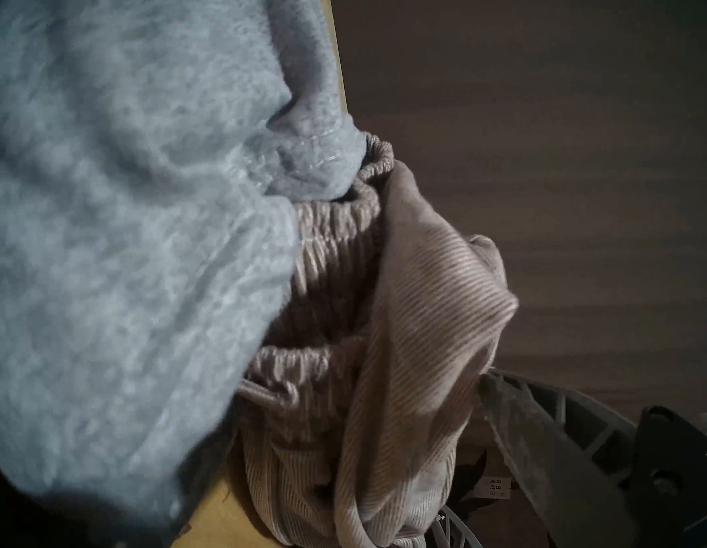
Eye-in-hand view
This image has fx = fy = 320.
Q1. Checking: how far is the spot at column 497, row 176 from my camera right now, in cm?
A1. 74.8

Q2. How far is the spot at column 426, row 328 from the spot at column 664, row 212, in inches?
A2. 39.0

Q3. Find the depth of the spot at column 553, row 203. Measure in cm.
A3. 74.2

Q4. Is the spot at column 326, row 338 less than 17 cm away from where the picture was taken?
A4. yes

